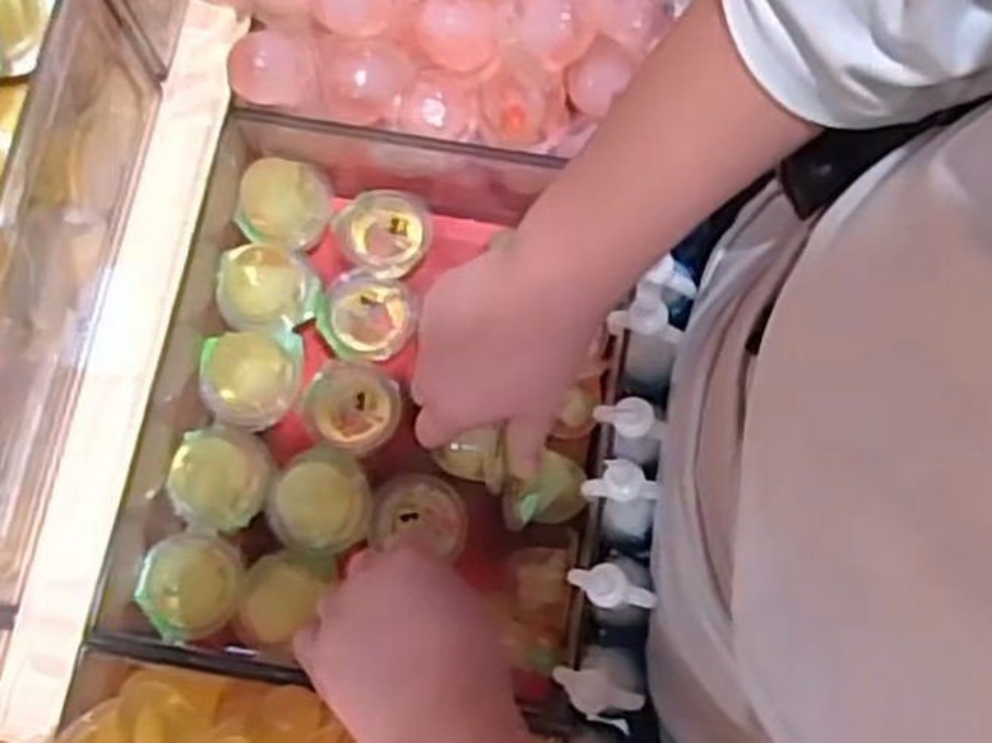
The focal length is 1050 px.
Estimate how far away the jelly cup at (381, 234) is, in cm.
65.6
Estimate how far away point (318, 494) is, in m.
0.569
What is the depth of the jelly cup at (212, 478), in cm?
59.0
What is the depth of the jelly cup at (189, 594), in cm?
56.7
